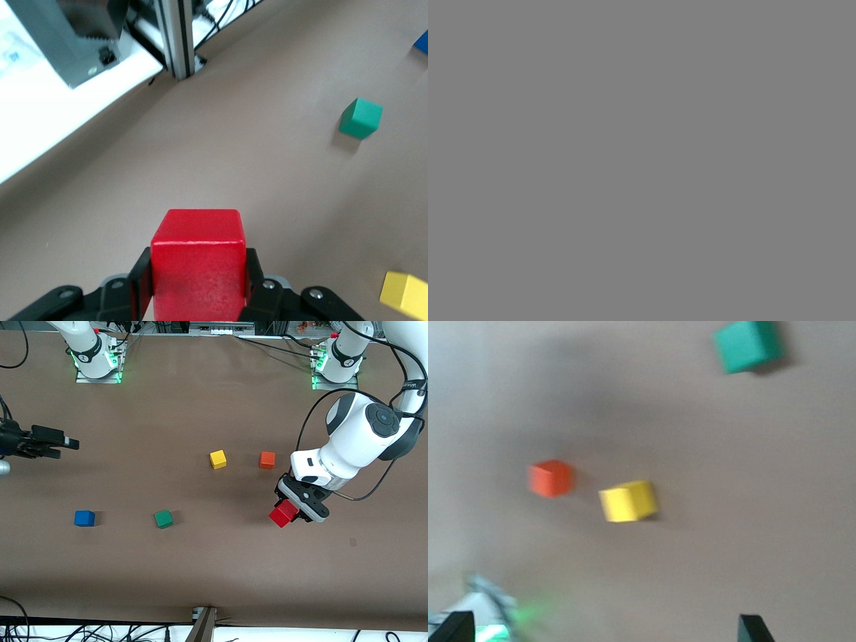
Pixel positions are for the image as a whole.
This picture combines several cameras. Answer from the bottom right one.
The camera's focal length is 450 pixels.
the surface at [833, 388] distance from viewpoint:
473 mm.
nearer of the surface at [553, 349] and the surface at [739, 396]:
The surface at [739, 396].
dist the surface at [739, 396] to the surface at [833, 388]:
112 mm.
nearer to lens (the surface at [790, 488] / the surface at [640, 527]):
The surface at [790, 488].
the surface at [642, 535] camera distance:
722 mm.
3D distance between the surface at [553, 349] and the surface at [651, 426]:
239 mm.
